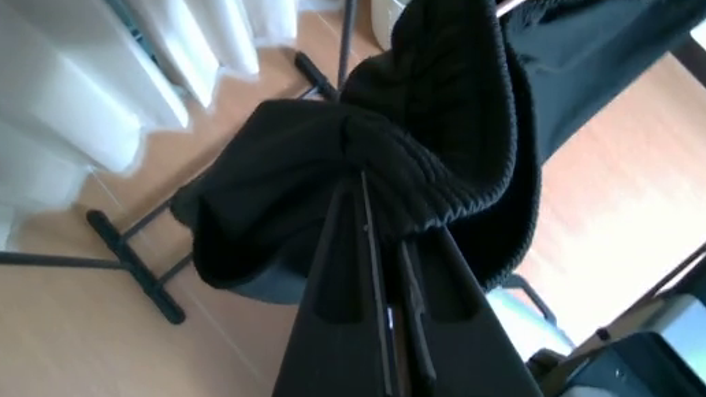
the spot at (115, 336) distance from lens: 1.20m
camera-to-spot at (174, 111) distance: 1.20m
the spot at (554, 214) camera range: 1.34m
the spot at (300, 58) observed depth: 1.37m
